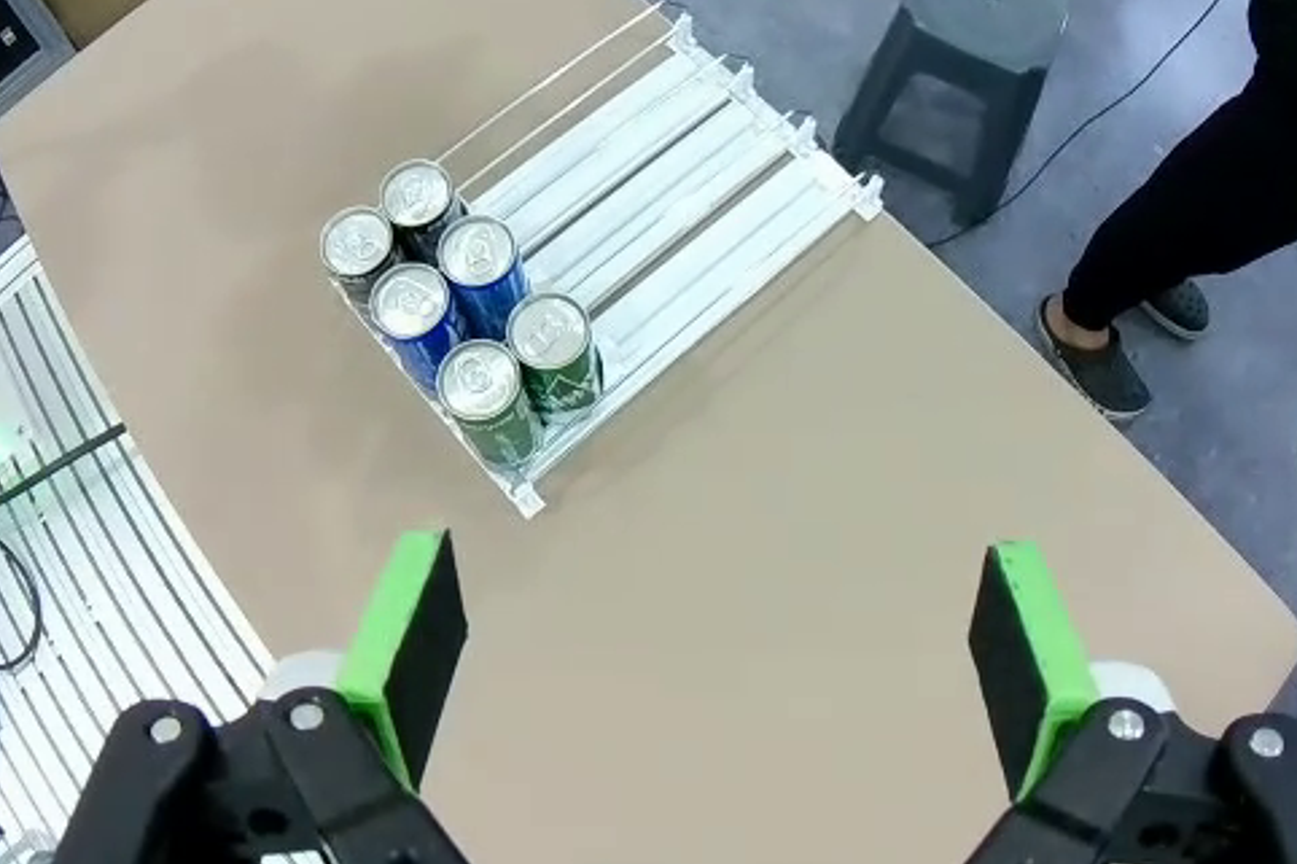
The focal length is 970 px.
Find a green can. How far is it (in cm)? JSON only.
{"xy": [550, 335], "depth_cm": 59.2}
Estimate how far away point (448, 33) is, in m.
0.860
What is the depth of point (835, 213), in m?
0.787
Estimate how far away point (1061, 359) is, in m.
1.686
